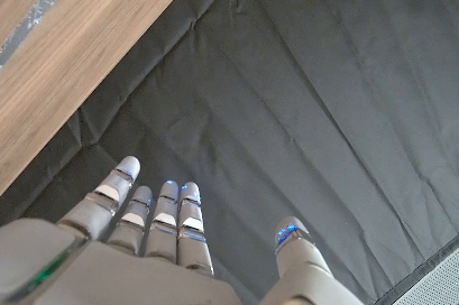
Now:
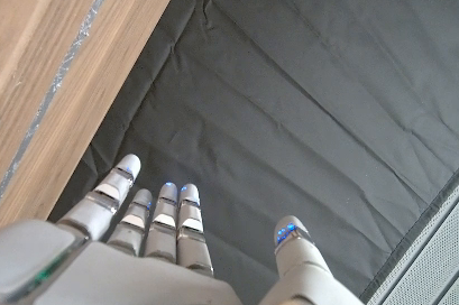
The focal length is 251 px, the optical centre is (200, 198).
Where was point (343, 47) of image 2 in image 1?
[378, 72]
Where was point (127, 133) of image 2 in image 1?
[123, 108]
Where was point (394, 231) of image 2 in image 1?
[385, 279]
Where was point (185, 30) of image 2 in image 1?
[212, 7]
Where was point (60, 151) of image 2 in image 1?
[35, 108]
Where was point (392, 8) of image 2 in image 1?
[438, 43]
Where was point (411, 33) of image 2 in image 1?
[451, 75]
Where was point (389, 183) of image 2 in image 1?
[392, 229]
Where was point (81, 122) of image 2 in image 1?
[68, 80]
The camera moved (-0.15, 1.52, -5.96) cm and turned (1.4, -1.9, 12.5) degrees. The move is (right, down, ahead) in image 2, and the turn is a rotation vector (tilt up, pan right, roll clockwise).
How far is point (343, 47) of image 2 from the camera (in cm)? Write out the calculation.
In image 1: (378, 72)
Lens distortion: small, but non-square pixels can throw off triangulation
Estimated depth ≈ 57.5 cm
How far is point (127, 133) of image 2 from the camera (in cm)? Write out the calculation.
In image 1: (123, 108)
Lens distortion: small, but non-square pixels can throw off triangulation
Estimated depth ≈ 55.3 cm
